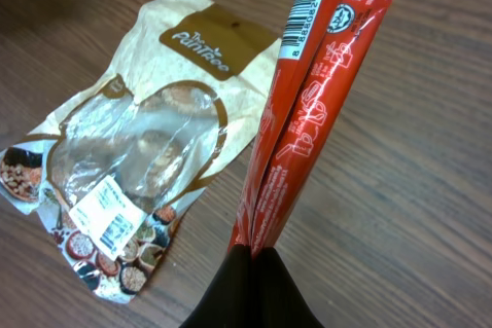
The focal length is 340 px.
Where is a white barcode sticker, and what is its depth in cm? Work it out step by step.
Location: (108, 218)
Edge pixels: (87, 195), (129, 239)
Apparent span = √((129 − 87)² + (239 − 195)²) = 61 px
Actual span ≈ 4.2 cm
Distance = focal length × actual span / apparent span = 340 × 4.2 / 61 = 23.4 cm
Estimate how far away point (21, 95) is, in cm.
30.3
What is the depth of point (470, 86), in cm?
22.9
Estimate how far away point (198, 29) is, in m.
0.263
